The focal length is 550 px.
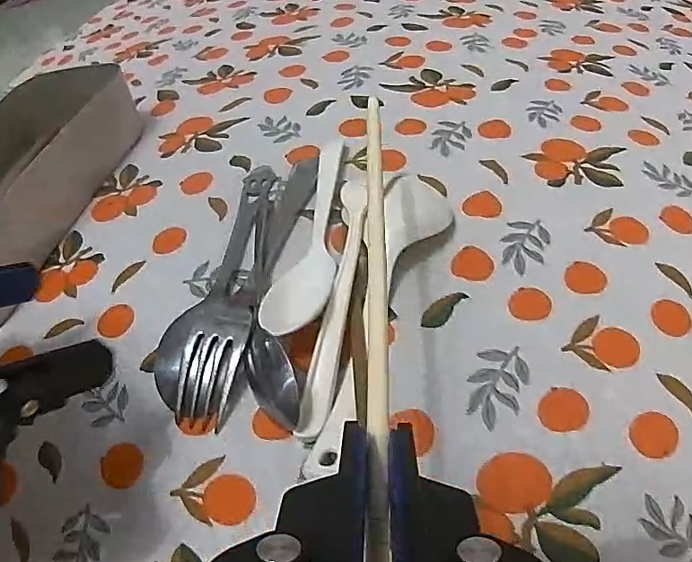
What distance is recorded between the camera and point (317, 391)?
21.4cm

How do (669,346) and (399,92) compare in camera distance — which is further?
(399,92)

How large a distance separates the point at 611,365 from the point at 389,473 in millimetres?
146

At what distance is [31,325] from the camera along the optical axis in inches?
10.61

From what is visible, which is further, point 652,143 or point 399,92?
point 399,92

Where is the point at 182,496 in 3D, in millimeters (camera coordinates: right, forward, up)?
(-64, 197, -83)

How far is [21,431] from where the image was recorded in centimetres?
22.5

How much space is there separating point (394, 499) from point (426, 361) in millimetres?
133

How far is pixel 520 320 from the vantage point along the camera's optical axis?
0.757 feet

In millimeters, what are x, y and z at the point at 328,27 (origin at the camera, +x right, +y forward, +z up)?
(-18, 460, 228)

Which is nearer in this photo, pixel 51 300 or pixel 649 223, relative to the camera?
pixel 649 223

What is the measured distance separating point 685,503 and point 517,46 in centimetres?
36.1

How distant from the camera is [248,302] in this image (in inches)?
9.76

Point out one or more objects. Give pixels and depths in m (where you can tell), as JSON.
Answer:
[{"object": "pale chopstick", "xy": [376, 239]}, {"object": "orange-print tablecloth", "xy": [650, 239], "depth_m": 0.251}, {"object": "tray", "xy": [21, 176], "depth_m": 0.273}]

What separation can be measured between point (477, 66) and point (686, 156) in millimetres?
166

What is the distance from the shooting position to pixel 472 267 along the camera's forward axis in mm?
254

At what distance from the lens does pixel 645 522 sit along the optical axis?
0.164 meters

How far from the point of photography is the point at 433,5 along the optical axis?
474 mm
